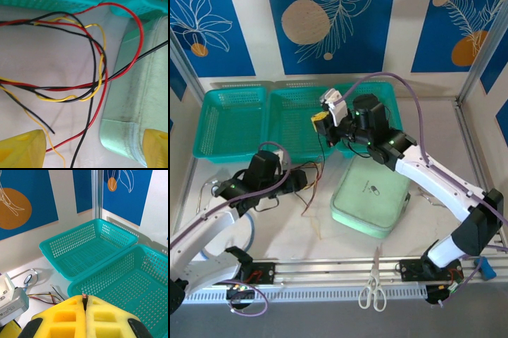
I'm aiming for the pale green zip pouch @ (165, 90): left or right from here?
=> right
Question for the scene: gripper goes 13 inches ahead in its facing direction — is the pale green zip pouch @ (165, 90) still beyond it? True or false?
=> false
